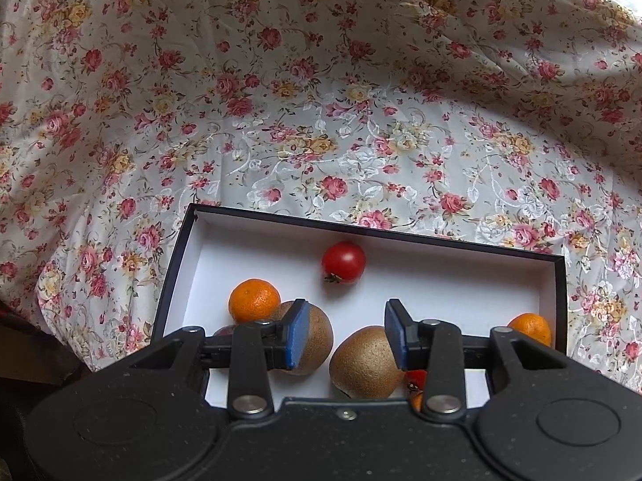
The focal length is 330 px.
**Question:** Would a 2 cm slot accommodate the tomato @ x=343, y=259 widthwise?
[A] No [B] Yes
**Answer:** A

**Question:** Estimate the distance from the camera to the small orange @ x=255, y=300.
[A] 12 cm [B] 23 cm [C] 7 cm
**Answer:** B

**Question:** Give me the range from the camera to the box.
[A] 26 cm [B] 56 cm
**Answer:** A

